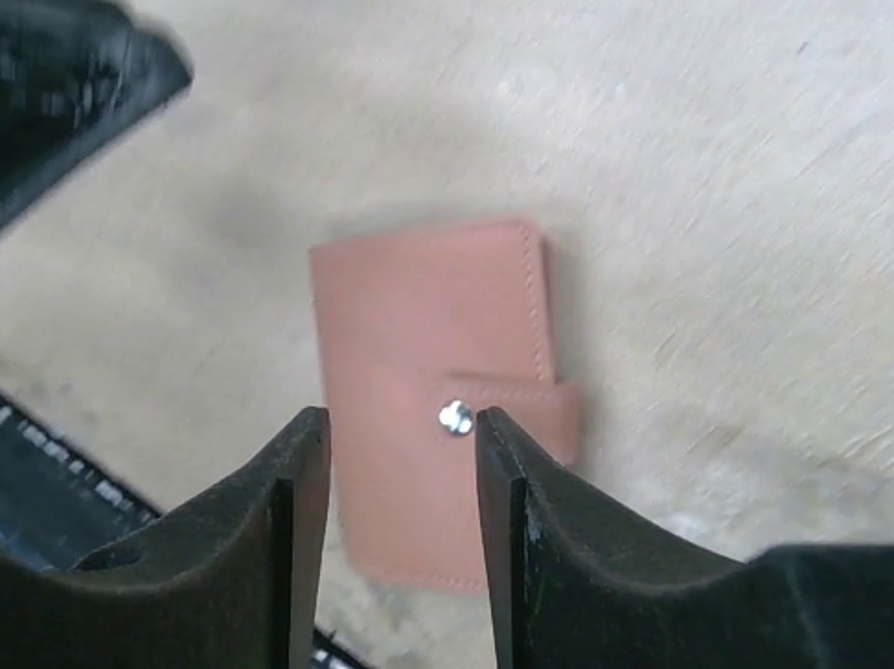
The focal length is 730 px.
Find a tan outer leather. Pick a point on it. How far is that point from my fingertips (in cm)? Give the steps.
Where the fingertips would meet: at (402, 423), depth: about 15.0 cm
Tan outer leather: at (435, 317), depth: about 20.0 cm
Ahead = object depth - fingertip depth = 20.0 - 15.0 = 5.0 cm
Right of the fingertips: about 0.9 cm
Down from the fingertips: about -2.4 cm
Distance = sqrt(ahead^2 + right^2 + down^2) = sqrt(5.0^2 + 0.9^2 + (-2.4)^2) = 5.6 cm
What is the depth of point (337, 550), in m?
0.255
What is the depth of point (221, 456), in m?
0.276
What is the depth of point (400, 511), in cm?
21.1
